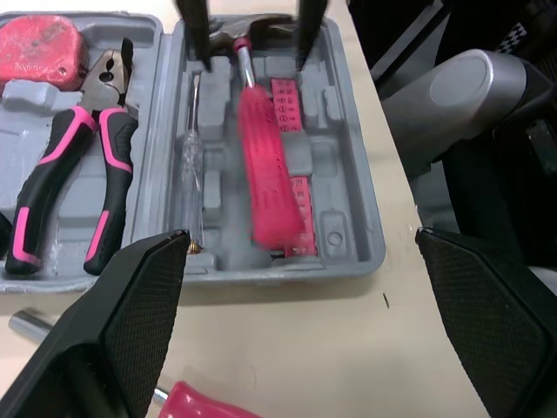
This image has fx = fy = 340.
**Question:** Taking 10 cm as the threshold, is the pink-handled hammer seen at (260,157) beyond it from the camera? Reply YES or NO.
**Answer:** YES.

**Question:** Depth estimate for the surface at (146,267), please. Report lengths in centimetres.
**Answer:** 7.1 cm.

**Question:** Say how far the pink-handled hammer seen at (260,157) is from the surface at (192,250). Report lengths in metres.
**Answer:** 0.060 m.

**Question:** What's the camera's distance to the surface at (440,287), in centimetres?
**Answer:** 9.0 cm.

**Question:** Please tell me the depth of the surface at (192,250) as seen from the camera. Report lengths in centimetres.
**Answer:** 16.9 cm.

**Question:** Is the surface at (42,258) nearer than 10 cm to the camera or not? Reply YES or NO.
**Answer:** NO.

